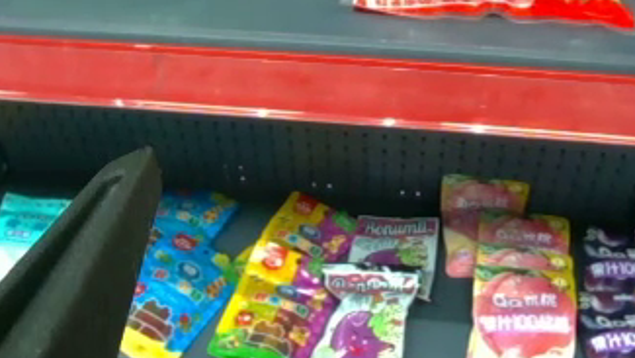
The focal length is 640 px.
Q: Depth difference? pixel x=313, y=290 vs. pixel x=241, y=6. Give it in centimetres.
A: 30.1
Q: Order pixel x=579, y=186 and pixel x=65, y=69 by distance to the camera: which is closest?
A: pixel x=65, y=69
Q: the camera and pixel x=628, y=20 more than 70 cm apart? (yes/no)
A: No.
